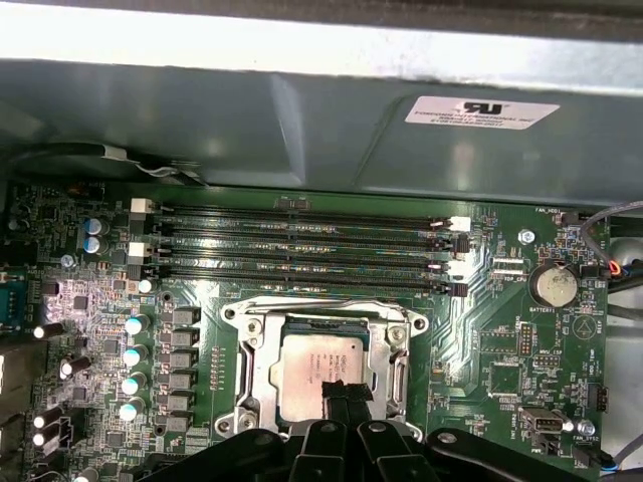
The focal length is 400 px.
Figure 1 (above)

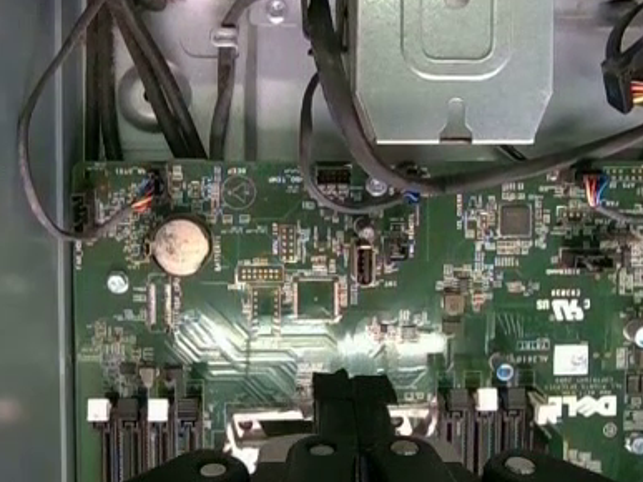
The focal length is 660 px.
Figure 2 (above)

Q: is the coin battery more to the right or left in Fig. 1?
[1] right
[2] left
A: 1
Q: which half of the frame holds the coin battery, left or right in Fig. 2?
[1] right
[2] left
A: 2
